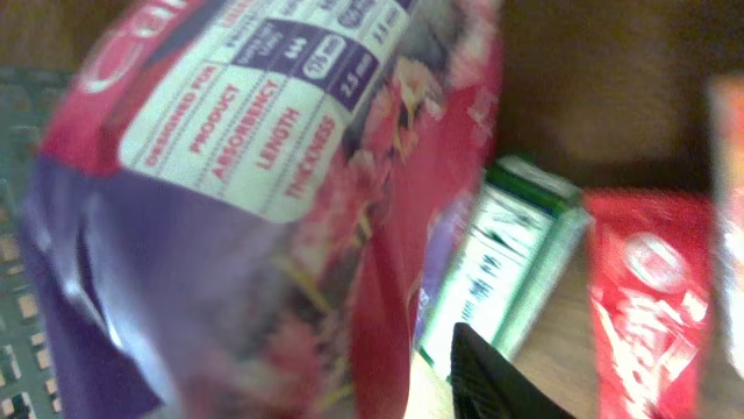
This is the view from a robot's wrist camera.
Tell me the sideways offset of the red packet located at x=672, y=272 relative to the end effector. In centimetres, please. Best guess: 9.5cm right.
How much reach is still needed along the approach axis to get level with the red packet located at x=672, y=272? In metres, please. Roughly 0.027m ahead of the tips.
